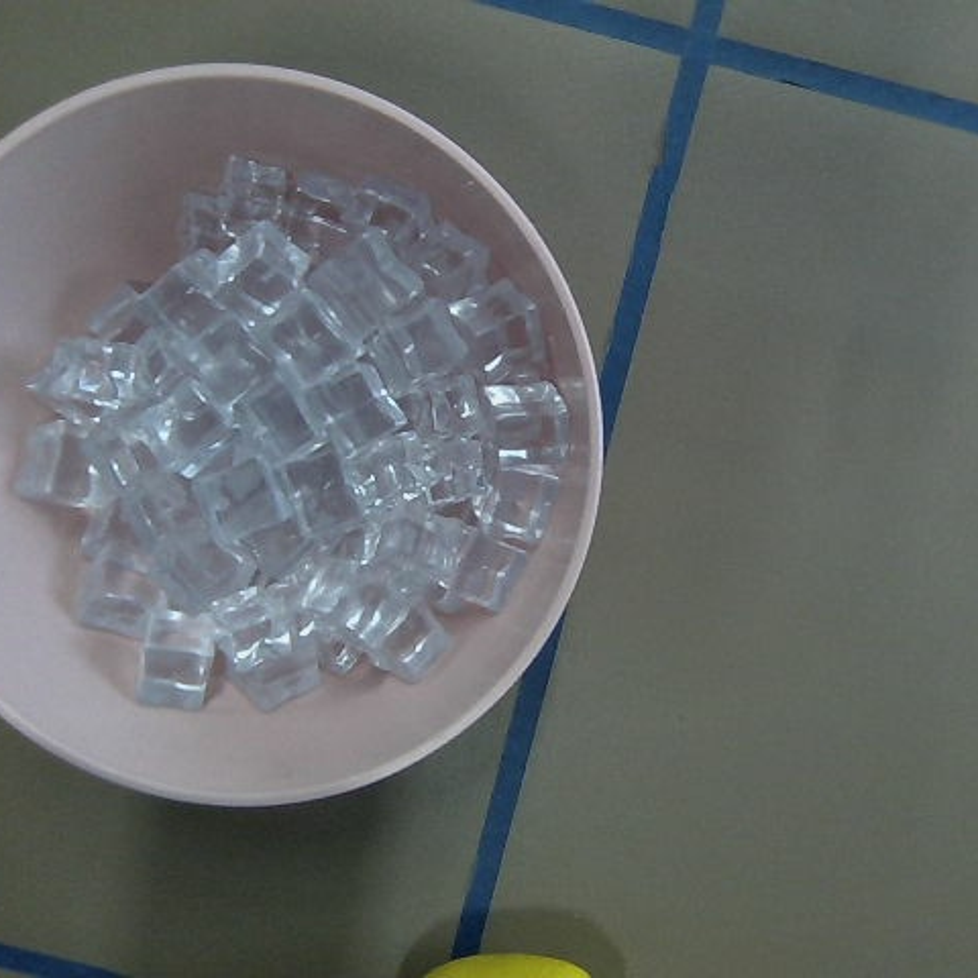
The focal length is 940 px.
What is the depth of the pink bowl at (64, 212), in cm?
25.6
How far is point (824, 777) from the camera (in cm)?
36.0
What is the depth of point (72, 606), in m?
0.30
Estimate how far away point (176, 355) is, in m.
0.29
